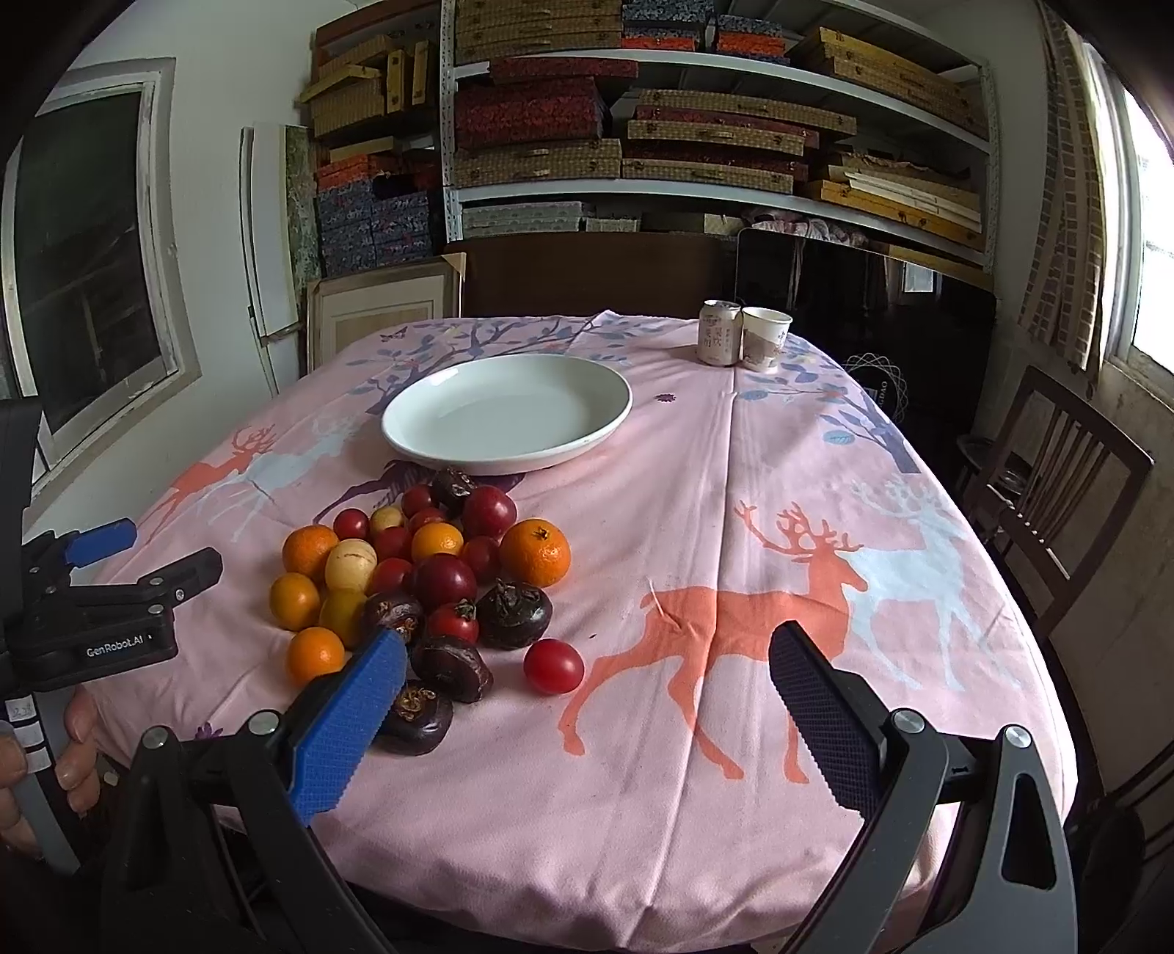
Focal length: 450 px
After img = np.fliplr(img), which side of the red tomato at (552, 667) is the paper cup on, right or left? Format: JSON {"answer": "left"}
After the wrist spins the camera 180 degrees about its viewing axis, where does the paper cup appear, left or right? Format: JSON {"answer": "left"}
If the red tomato at (552, 667) and the paper cup swapped places, would the red tomato at (552, 667) end up farther from the camera than it is now? Format: JSON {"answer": "yes"}
